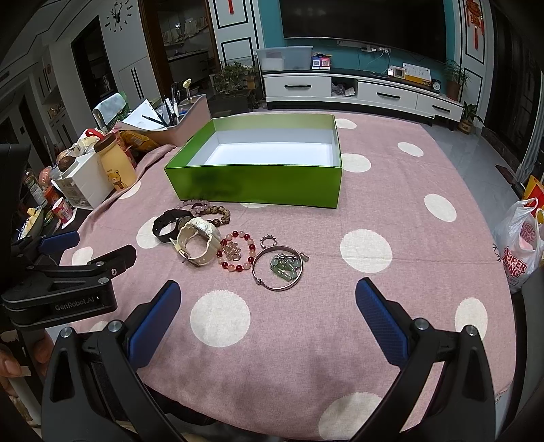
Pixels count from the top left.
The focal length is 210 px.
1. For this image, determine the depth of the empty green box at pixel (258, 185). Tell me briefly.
Somewhere near 29.9 centimeters.
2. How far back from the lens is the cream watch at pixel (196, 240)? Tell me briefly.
Somewhere near 29.5 centimeters.
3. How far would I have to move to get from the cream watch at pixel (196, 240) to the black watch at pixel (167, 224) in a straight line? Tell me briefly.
The distance is about 7.3 centimeters.
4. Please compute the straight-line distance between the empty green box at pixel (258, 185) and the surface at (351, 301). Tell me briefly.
Estimated: 19.7 centimeters.
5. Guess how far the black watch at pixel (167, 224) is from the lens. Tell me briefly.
The black watch at pixel (167, 224) sits about 32.3 centimeters away.
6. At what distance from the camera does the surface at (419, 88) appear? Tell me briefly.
Roughly 122.8 centimeters from the viewpoint.
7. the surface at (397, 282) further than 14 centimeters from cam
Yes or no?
yes
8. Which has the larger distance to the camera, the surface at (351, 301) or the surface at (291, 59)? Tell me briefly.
The more distant is the surface at (291, 59).
